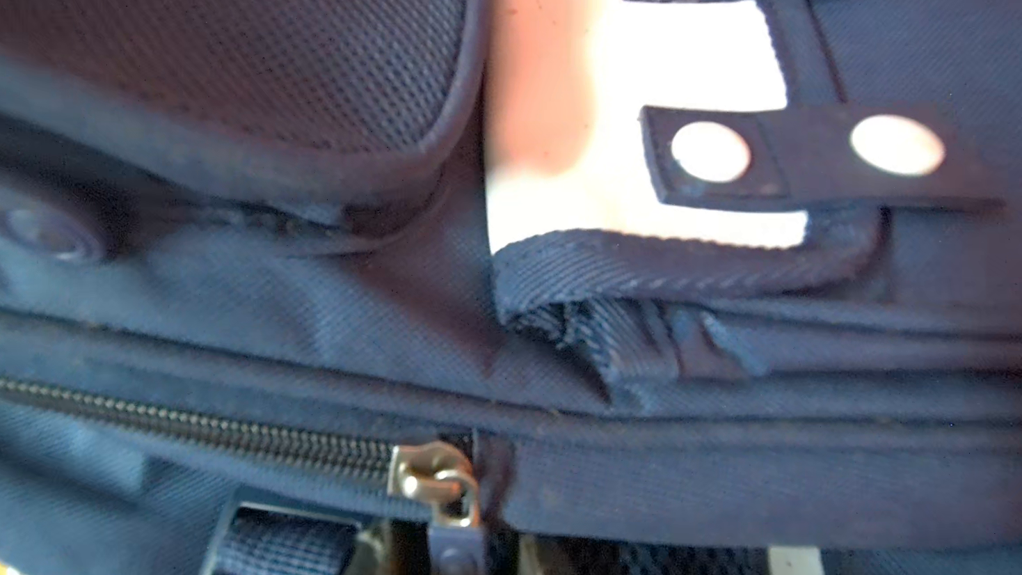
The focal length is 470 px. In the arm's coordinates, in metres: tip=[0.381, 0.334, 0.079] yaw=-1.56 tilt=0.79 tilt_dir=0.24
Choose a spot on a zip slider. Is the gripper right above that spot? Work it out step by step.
Zip slider: at (429, 470)
Where the gripper would land: (452, 523)
Error right in the picture ≈ 0.000 m
Error up in the picture ≈ 0.011 m
Picture right, in the arm's axes = (cos(yaw), sin(yaw)) = (cos(-1.56), sin(-1.56)) = (0.011, -1.000)
Picture up, in the arm's axes = (-sin(yaw), cos(yaw)) = (1.000, 0.011)
Move = error right · picture right + error up · picture up = 0.000 · (0.011, -1.000) + 0.011 · (1.000, 0.011) = (0.011, 0.000) m
New position = tip + move = (0.381, 0.334) + (0.011, 0.000) = (0.392, 0.334) m
Length of the move = √(0.011² + 0.000²) = 0.011 m
Lined up (within 0.02 m)? 0.011 < 0.02, so yes
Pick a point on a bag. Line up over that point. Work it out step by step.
Bag: at (768, 316)
Where the gripper would land: (452, 523)
Error right in the picture ≈ 0.059 m
Error up in the picture ≈ 0.034 m
Picture right, in the arm's axes = (cos(yaw), sin(yaw)) = (cos(-1.56), sin(-1.56)) = (0.011, -1.000)
Picture up, in the arm's axes = (-sin(yaw), cos(yaw)) = (1.000, 0.011)
Move = error right · picture right + error up · picture up = 0.059 · (0.011, -1.000) + 0.034 · (1.000, 0.011) = (0.035, -0.059) m
New position = tip + move = (0.381, 0.334) + (0.035, -0.059) = (0.416, 0.275) m
Length of the move = √(0.035² + (-0.059)²) = 0.069 m
Lined up already (within 0.02 m)? 0.069 ≥ 0.02, so no
